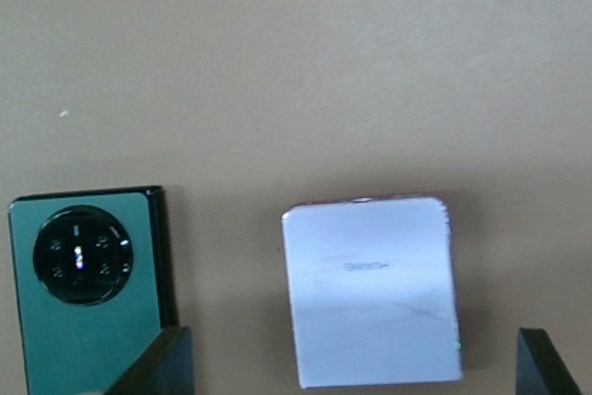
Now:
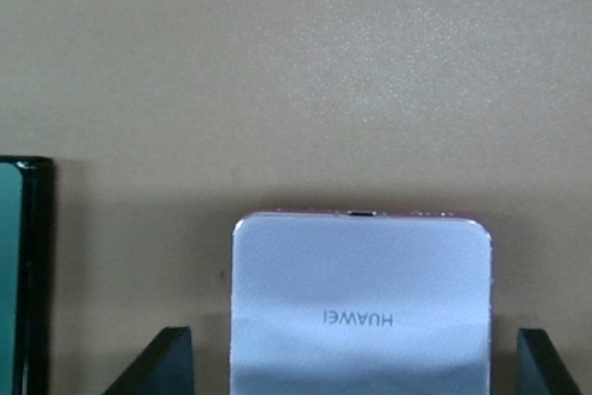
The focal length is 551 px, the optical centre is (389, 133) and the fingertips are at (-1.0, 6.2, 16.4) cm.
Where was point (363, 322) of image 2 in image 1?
[370, 268]
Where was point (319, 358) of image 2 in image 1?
[344, 293]
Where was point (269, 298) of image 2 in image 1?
[309, 259]
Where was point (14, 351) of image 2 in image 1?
[158, 307]
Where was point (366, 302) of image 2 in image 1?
[370, 255]
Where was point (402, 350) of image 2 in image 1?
[396, 283]
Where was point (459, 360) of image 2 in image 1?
[433, 285]
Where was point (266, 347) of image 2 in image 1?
[311, 289]
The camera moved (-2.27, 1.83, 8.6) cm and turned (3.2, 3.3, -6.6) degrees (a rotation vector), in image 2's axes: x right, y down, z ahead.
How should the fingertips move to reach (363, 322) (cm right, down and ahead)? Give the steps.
Same point in image 1: (370, 268)
Lens distortion: small
With the camera's turn undone = (370, 268) rotated by (-3.2, -3.3, 6.6) degrees = (320, 297)
Parallax in x = 320 − 363 = -43 px
Pixels from centre = 320 − 389 = -69 px
Depth = (focal length × move right − pixels from centre × move ahead) ÷ parallax = (551 × (-2.27) − (-69) × 8.6) ÷ (-43) = (-1250.77 − (-593.4)) ÷ (-43) = -657.37 ÷ (-43) = 15.3 cm
Right of the camera = (x − centre x) × depth ÷ focal length = (363 − 389) × 15.3 ÷ 551 = -0.7 cm
Down from the camera = (y − centre y) × depth ÷ focal length = (322 − 133) × 15.3 ÷ 551 = 5.2 cm
From the fingertips = (right, down, depth) − fingertips = (-0.7, 5.2, 15.3) − (-1.0, 6.2, 16.4) = (0.3, -1.0, -1.1) cm
Would closing now pinch that exact spot? maybe
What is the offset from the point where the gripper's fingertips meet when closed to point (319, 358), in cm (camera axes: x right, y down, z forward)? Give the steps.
Same point in image 1: (344, 293)
Lens distortion: small
With the camera's turn undone = (344, 293) rotated by (-3.2, -3.3, 6.6) degrees = (290, 320)
Parallax in y = 320 − 358 = -38 px
Pixels from centre = 320 − 133 = 187 px
Depth = (focal length × move down − pixels from centre × move ahead) ÷ parallax = (551 × 1.83 − 187 × 8.6) ÷ (-38) = (1008.33 − 1608.2) ÷ (-38) = -599.87 ÷ (-38) = 15.8 cm
Right of the camera = (x − centre x) × depth ÷ focal length = (319 − 389) × 15.8 ÷ 551 = -2.0 cm
Down from the camera = (y − centre y) × depth ÷ focal length = (358 − 133) × 15.8 ÷ 551 = 6.5 cm
From the fingertips = (right, down, depth) − fingertips = (-2.0, 6.5, 15.8) − (-1.0, 6.2, 16.4) = (-1.0, 0.3, -0.6) cm
Would closing now pinch that exact spot? yes
